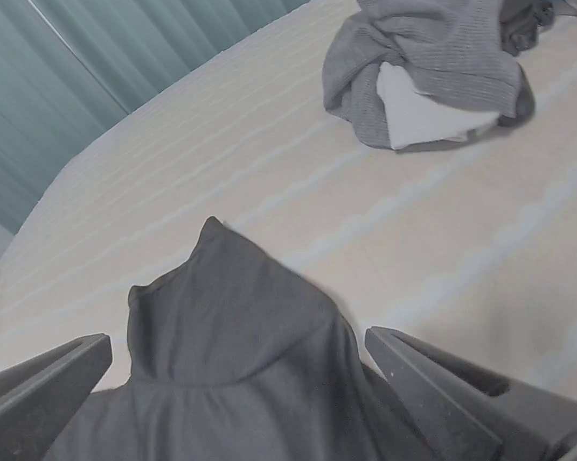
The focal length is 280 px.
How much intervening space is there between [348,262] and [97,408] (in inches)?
10.12

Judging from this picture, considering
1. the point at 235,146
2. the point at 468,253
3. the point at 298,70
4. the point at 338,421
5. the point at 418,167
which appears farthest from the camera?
the point at 298,70

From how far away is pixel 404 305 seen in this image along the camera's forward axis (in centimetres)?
17.6

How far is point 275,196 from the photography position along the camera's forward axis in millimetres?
286

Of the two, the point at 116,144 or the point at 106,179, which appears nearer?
the point at 106,179

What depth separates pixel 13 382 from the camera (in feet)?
0.140

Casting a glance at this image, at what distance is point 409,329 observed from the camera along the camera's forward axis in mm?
167

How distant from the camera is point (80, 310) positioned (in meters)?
0.315

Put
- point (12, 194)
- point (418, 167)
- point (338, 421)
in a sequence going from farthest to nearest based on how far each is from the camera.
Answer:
point (12, 194)
point (418, 167)
point (338, 421)

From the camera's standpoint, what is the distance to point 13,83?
982 millimetres

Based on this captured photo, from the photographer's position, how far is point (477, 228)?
0.597 ft

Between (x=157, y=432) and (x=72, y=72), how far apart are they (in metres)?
1.718

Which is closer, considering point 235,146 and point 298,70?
point 235,146

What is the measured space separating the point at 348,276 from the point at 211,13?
4.694ft

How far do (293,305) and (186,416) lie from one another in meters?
0.113

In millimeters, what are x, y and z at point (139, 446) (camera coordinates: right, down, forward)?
(-105, 172, 169)

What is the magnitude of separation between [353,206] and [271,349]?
13.1 cm

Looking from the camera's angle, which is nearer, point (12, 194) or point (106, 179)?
point (106, 179)

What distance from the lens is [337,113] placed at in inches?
12.70

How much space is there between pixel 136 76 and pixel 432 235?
61.29 inches

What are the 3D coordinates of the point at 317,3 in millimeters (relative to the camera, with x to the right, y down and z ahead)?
(134, -762, 780)

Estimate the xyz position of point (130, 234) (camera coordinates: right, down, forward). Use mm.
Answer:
(-235, 11, 375)

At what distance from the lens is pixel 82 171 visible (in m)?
0.808
